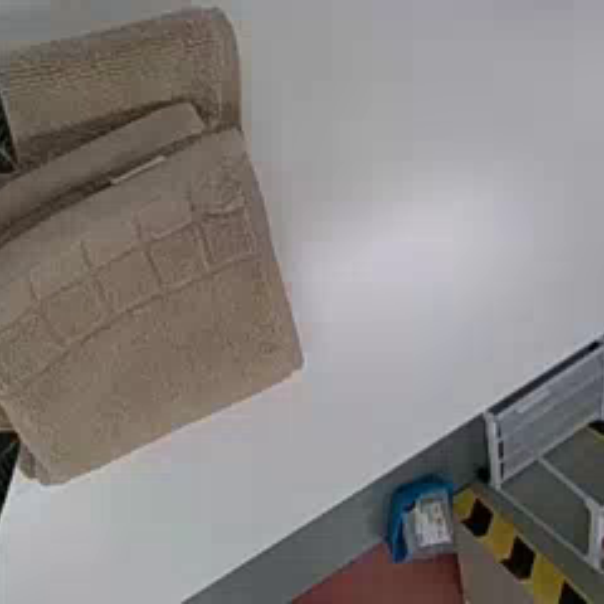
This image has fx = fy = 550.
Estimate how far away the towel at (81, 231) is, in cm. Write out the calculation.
Actual size: about 21.3 cm
Edges: (30, 45), (141, 443)
Size in the image = sqrt((141 - 30)^2 + (443 - 45)^2) = 413 px
Distance = focal length * actual size / size in the image = 550 * 21.3 / 413 = 28.4 cm
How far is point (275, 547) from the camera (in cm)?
181.3
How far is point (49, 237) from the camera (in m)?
0.244
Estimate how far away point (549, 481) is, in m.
2.018
